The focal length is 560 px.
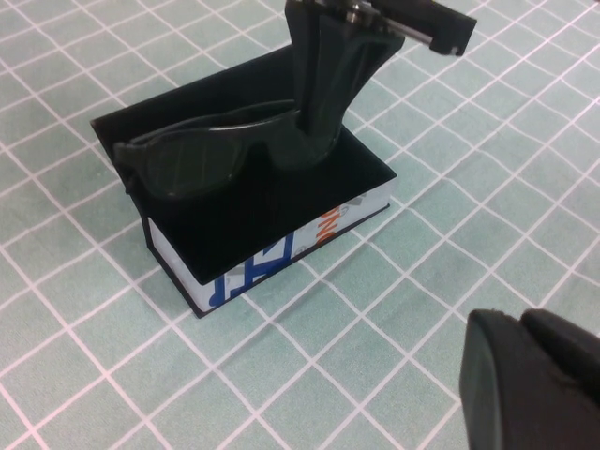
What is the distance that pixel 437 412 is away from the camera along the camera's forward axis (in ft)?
1.11

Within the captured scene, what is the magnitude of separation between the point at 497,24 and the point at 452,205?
0.26 metres

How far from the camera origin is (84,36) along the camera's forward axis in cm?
51.2

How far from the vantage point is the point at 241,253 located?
0.34m

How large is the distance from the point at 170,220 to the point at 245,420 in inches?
4.89

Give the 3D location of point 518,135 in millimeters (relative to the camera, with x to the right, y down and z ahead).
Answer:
(190, -84, 489)

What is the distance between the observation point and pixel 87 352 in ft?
1.11

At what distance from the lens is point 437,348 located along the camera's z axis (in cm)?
36.3

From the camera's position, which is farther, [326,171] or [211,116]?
[326,171]

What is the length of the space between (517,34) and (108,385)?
1.657ft

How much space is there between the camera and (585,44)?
0.58 m

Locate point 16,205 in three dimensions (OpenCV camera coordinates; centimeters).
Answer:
(-19.5, -2.0, 39.7)

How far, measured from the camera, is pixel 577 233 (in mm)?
431

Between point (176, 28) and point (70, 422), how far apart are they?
366mm

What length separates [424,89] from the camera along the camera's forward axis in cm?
51.4

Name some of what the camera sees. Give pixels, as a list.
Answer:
- open glasses case [271,235]

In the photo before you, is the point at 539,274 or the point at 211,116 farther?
the point at 539,274
